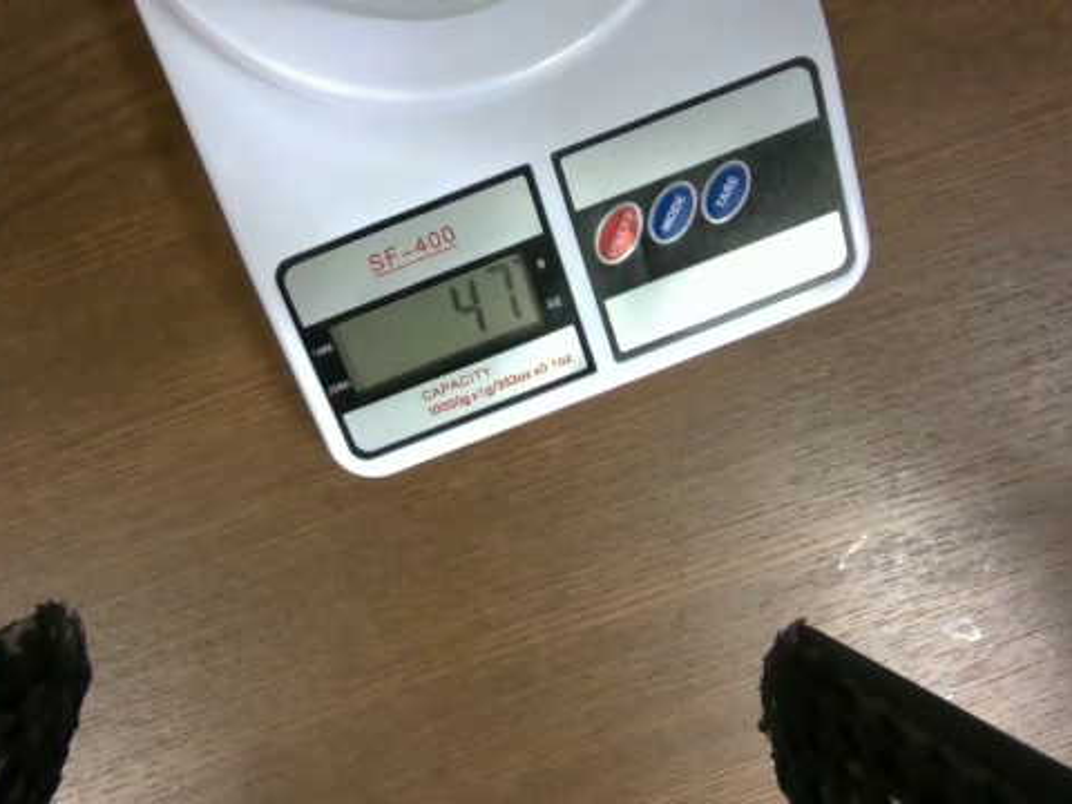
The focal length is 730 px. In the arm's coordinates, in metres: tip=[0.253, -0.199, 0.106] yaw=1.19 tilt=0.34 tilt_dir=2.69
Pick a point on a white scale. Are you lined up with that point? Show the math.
White scale: at (534, 179)
Going straight down, the gripper lands at: (426, 473)
Error right in the picture ≈ 0.027 m
Error up in the picture ≈ 0.079 m
Picture right, in the arm's axes = (cos(yaw), sin(yaw)) = (cos(1.19), sin(1.19)) = (0.372, 0.928)
Picture up, in the arm's axes = (-sin(yaw), cos(yaw)) = (-0.928, 0.372)
Move = error right × picture right + error up × picture up = 0.027 × (0.372, 0.928) + 0.079 × (-0.928, 0.372) = (-0.063, 0.054) m
Goal = tip + move = (0.253, -0.199) + (-0.063, 0.054) = (0.190, -0.145) m
Length of the move = √((-0.063)² + 0.054²) = 0.083 m
Lined up (within 0.02 m)? 0.083 ≥ 0.02, so no
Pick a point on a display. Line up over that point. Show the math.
Display: at (474, 309)
Going straight down, the gripper lands at: (426, 473)
Error right in the picture ≈ 0.012 m
Error up in the picture ≈ 0.047 m
Picture right, in the arm's axes = (cos(yaw), sin(yaw)) = (cos(1.19), sin(1.19)) = (0.372, 0.928)
Picture up, in the arm's axes = (-sin(yaw), cos(yaw)) = (-0.928, 0.372)
Move = error right × picture right + error up × picture up = 0.012 × (0.372, 0.928) + 0.047 × (-0.928, 0.372) = (-0.039, 0.029) m
Goal = tip + move = (0.253, -0.199) + (-0.039, 0.029) = (0.214, -0.170) m
Length of the move = √((-0.039)² + 0.029²) = 0.049 m
Lined up before the move (within 0.02 m)? 0.049 ≥ 0.02, so no
